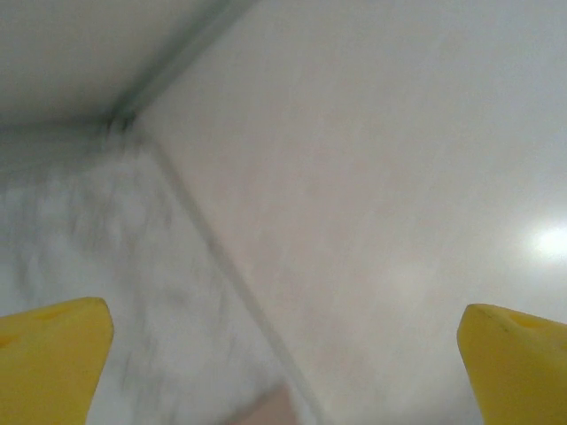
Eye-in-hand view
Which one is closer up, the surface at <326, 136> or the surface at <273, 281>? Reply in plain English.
The surface at <326, 136> is closest.
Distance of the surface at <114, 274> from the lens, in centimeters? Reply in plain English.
Close to 40.3cm.
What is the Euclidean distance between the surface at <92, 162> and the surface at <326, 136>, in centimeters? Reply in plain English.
About 30.4cm apart.
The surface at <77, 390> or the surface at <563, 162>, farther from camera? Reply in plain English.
It's the surface at <563, 162>.
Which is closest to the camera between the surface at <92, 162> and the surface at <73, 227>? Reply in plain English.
Looks like the surface at <73, 227>.
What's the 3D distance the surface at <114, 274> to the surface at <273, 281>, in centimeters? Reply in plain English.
Approximately 22.4cm.
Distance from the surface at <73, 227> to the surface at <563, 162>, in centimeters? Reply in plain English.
Estimated: 51.5cm.
